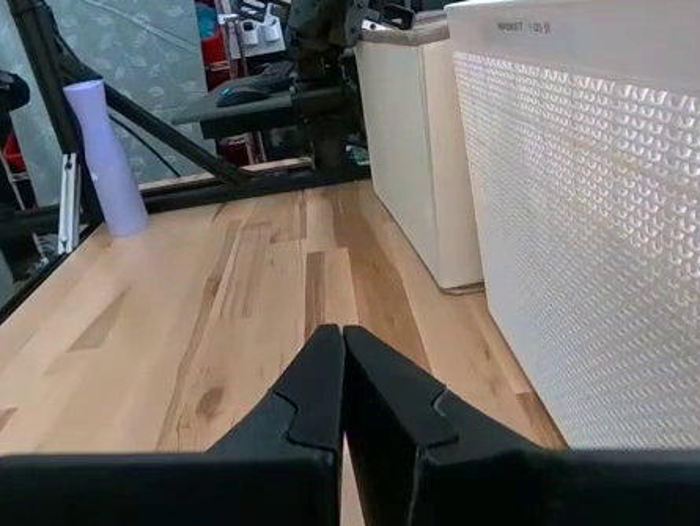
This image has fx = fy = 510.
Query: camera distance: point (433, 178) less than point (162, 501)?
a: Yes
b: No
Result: b
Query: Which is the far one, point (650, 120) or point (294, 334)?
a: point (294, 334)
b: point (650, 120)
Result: a
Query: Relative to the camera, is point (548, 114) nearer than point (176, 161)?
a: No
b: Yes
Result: b
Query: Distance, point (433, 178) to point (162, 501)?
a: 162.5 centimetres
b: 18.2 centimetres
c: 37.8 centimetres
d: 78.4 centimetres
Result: c
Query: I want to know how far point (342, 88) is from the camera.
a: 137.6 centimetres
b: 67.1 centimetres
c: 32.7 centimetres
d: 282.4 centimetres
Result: b
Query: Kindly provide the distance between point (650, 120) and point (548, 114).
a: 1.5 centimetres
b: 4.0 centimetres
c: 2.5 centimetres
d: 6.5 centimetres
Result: d
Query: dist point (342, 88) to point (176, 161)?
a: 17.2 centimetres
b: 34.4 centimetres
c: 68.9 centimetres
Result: b
